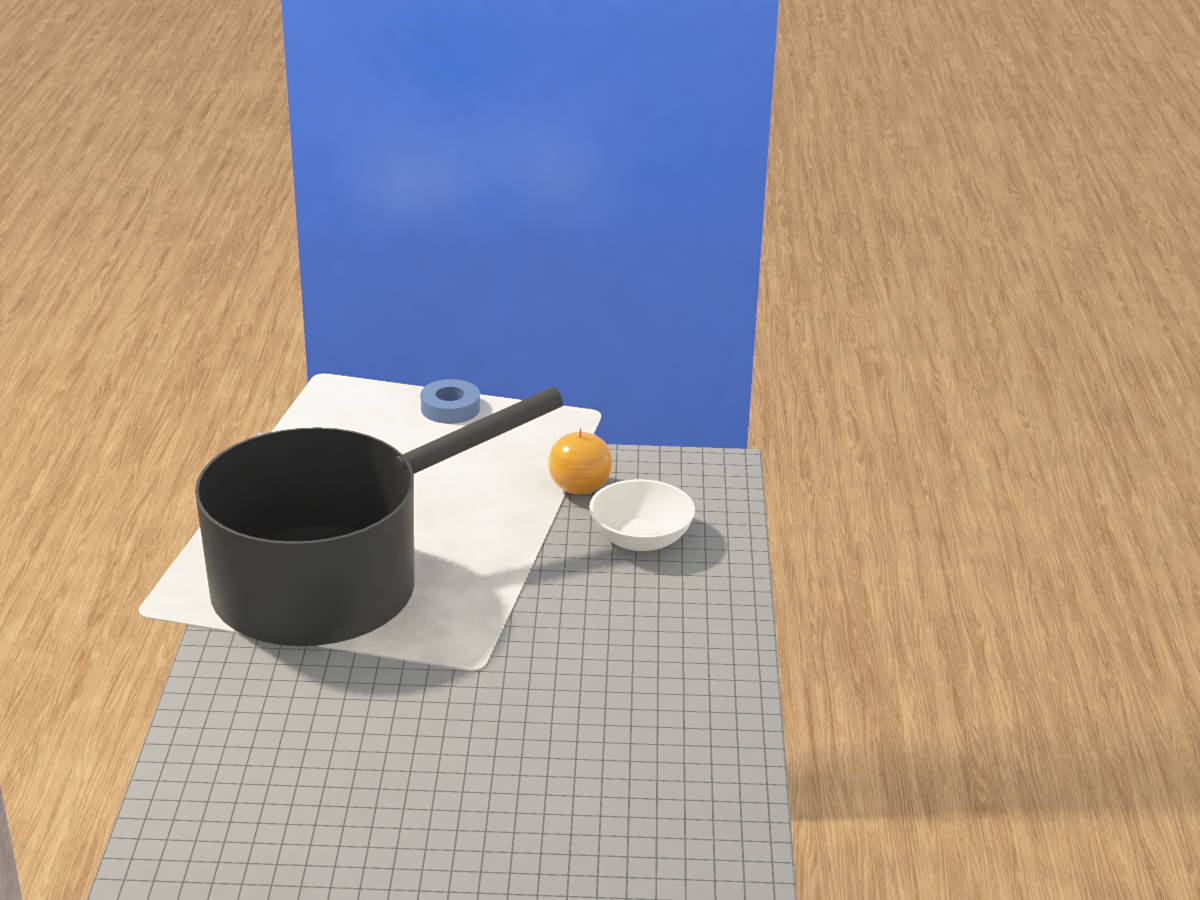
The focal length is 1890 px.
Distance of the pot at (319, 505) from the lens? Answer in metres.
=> The pot at (319, 505) lies at roughly 1.87 m from the camera.
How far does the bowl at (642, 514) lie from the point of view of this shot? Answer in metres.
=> The estimated depth of the bowl at (642, 514) from the camera is 1.91 m.
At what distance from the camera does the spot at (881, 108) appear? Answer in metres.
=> The spot at (881, 108) is at a depth of 5.26 m.
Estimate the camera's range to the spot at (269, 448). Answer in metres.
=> In this image, the depth of the spot at (269, 448) is roughly 1.82 m.
